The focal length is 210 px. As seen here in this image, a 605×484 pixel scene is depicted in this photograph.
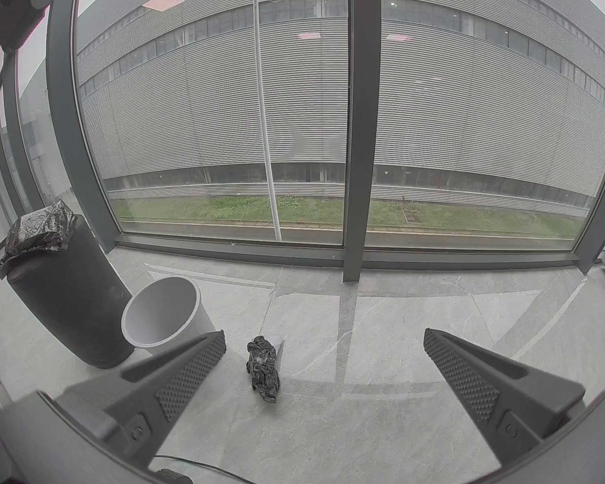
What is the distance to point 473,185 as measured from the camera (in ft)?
2.084

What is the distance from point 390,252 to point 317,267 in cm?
32.0

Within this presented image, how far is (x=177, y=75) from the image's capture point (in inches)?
22.48

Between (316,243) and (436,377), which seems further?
(316,243)

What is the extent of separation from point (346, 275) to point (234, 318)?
0.434 meters

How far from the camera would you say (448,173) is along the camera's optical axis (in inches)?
24.93

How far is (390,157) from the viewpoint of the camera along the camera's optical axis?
645 mm

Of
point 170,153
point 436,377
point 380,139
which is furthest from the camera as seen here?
point 170,153

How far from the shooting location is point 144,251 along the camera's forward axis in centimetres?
105.3

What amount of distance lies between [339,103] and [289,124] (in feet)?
0.585

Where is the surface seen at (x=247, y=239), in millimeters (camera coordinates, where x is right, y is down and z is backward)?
(-258, -10, -971)

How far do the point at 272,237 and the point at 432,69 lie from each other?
0.883 m

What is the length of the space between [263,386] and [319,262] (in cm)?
51.0

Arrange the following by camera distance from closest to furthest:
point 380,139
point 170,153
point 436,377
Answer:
point 436,377, point 380,139, point 170,153

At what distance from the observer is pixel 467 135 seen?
1.769ft

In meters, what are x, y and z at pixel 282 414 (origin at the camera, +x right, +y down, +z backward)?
(-0.059, 0.445, -0.456)

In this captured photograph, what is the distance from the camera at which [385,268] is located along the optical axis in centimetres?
82.4

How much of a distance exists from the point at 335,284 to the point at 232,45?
92.7cm

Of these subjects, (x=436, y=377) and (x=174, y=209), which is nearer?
(x=436, y=377)

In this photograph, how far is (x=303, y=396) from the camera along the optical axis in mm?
490

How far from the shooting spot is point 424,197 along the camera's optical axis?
705mm

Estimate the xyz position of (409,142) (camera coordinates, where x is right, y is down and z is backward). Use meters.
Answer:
(0.358, -0.332, -0.602)
